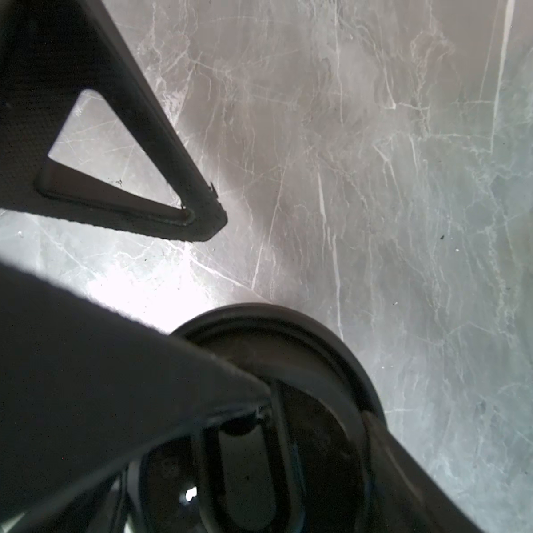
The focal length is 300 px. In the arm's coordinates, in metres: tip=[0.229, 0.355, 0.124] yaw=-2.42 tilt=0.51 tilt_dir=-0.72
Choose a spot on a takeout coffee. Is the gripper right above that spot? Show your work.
Takeout coffee: pixel (292, 351)
Spot straight below the gripper: (255, 342)
Offset right in the picture ≈ 0.014 m
Offset up in the picture ≈ 0.025 m (measured in the arm's xy plane; from this camera angle, the point appears below the landing spot)
Picture right, in the arm's axes = (cos(yaw), sin(yaw)) = (cos(-2.42), sin(-2.42)) = (-0.751, -0.661)
Picture up, in the arm's axes = (-sin(yaw), cos(yaw)) = (0.661, -0.751)
Move = offset right × picture right + offset up × picture up = 0.014 × (-0.751, -0.661) + 0.025 × (0.661, -0.751) = (0.006, -0.028) m
Goal = tip + move = (0.229, 0.355) + (0.006, -0.028) = (0.235, 0.327) m
Length of the move = √(0.006² + (-0.028)²) = 0.029 m
Lined up (within 0.02 m)? 0.029 ≥ 0.02, so no
